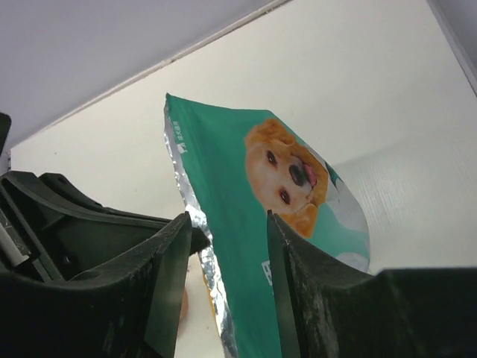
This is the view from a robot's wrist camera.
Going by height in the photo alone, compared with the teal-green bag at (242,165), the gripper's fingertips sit lower.
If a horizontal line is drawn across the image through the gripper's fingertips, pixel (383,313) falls below it.
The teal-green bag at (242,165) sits 3.9 inches from the gripper's fingertips.
